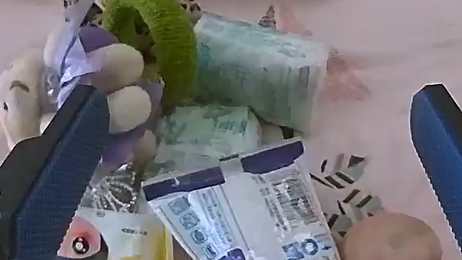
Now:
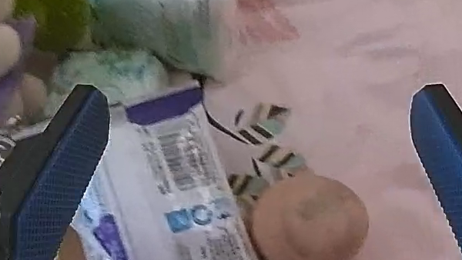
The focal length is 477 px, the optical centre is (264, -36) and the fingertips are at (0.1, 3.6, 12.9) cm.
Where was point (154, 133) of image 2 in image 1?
[268, 180]
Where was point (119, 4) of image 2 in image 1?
[223, 66]
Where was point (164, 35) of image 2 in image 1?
[263, 95]
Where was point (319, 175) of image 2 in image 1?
[396, 213]
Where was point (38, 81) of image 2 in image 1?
[150, 133]
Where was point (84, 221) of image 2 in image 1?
[206, 254]
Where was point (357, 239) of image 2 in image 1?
out of view
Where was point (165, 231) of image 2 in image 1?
out of view
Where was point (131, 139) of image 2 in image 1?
[248, 185]
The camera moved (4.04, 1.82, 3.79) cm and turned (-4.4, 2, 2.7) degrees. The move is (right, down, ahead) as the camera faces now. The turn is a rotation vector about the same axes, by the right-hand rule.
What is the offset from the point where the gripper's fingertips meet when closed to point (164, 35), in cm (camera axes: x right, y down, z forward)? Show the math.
Same point in image 1: (263, 95)
Lens distortion: small
Without the rotation = (263, 95) rotated by (4.4, -2, -2.7) degrees = (252, 57)
Shift in x = 252 - 164 = 88 px
Pixels from centre = 252 - 264 = -12 px
Depth = (focal length × move right - pixels from centre × move ahead) / shift = (477 × 4.04 - (-12) × 3.79) / 88 = (1927.08 - (-45.48)) / 88 = 1972.56 / 88 = 22.4 cm
Right of the camera ≈ -4.8 cm
Down from the camera ≈ 3.5 cm
From the fingertips = (right, down, depth) - fingertips = (-4.8, 3.5, 22.4) - (0.1, 3.6, 12.9) = (-4.9, -0.1, 9.5) cm
If I closed now, would that point be between the fingertips? no
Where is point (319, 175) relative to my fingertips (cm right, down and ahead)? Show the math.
Same point in image 1: (396, 213)
Lens distortion: too large to triangulate
Depth ≈ 19.1 cm
Right of the camera ≈ 2.4 cm
Down from the camera ≈ 9.1 cm
From the fingertips = (right, down, depth) - fingertips = (2.4, 9.1, 19.1) - (0.1, 3.6, 12.9) = (2.3, 5.5, 6.2) cm
If I closed now, would that point be between the fingertips? no
